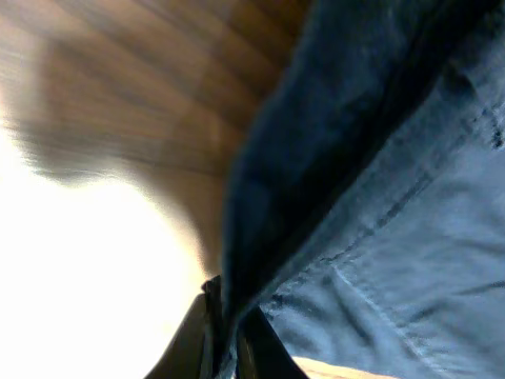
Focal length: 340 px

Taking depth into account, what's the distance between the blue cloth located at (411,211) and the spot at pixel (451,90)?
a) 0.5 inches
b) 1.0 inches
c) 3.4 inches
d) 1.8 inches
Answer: d
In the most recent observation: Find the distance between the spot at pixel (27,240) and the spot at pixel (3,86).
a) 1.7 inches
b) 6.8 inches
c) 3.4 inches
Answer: a
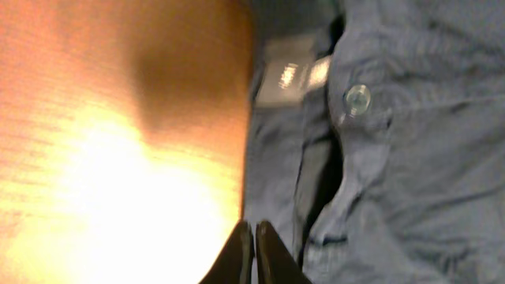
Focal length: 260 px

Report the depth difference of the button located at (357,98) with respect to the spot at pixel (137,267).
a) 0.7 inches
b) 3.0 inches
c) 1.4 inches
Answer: c
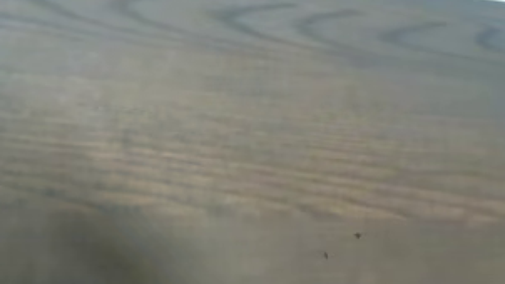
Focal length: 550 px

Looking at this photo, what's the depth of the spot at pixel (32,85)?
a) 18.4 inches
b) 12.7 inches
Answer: a
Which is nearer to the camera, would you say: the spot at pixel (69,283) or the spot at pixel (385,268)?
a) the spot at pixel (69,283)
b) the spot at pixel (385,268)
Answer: a
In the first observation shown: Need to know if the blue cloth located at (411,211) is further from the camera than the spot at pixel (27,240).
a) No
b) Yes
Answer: b
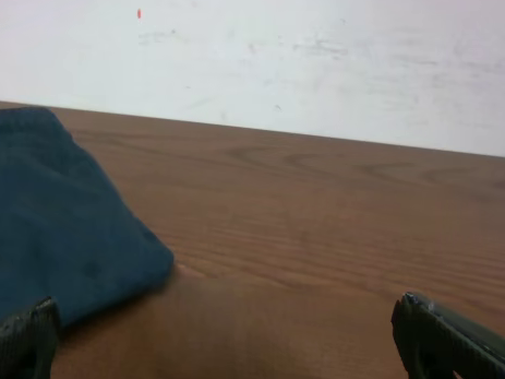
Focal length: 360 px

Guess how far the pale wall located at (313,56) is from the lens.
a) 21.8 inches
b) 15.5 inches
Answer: a
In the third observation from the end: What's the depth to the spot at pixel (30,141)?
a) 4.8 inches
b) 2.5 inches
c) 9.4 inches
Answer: a
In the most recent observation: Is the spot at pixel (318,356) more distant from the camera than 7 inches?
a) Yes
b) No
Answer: a
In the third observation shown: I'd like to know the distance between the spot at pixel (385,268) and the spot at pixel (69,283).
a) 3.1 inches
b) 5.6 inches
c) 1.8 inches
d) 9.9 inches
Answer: d
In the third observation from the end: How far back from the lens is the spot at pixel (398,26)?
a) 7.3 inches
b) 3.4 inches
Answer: a
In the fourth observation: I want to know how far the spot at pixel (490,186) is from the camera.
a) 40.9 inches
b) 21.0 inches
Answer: b
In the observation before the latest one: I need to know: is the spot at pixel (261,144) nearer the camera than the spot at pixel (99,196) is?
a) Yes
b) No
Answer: b
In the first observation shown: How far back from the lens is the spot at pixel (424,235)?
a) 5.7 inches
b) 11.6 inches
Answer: a
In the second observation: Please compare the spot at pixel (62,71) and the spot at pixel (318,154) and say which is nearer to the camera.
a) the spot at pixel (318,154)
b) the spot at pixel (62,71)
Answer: b
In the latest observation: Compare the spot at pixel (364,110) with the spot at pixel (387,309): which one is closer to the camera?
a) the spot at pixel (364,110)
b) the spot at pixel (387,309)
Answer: b
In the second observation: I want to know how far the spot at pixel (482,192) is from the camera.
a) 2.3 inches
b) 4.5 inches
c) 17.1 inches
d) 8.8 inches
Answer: d
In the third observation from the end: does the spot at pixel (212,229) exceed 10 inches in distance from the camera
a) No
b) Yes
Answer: a
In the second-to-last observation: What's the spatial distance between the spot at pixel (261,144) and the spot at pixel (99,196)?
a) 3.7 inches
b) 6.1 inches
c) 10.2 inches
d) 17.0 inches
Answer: b
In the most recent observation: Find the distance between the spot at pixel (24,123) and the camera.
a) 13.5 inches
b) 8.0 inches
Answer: a
